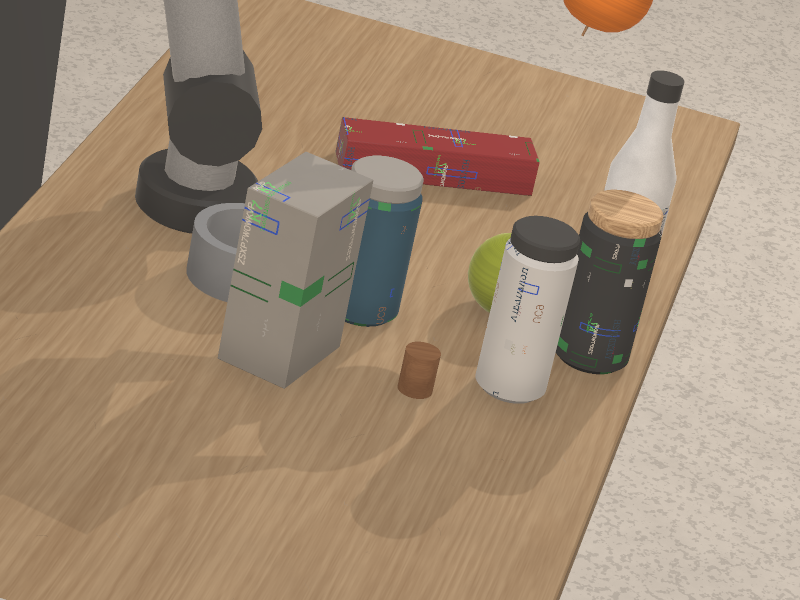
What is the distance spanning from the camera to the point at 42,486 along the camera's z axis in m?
2.06

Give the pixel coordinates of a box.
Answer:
[294,268]

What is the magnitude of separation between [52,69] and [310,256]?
0.96 m

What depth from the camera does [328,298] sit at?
7.415 feet

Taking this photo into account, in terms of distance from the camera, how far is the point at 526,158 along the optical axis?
8.612ft

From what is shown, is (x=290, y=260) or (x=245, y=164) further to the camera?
(x=245, y=164)

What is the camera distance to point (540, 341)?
89.20 inches

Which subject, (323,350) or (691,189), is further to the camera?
(691,189)

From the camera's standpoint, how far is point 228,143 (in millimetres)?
2417

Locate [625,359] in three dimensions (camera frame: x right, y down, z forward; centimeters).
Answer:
(19.7, 5.2, 237.0)

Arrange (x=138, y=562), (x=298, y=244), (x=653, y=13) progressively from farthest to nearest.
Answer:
(x=653, y=13), (x=298, y=244), (x=138, y=562)

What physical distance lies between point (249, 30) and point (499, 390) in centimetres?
71.6

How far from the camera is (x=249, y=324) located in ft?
7.36

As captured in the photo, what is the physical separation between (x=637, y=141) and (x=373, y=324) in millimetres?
283

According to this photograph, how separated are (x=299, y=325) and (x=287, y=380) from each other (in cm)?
5.2

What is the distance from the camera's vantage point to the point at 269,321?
2.23 meters

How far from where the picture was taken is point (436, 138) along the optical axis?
8.617 ft

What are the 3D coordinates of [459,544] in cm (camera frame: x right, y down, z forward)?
(4.6, 18.9, 210.2)
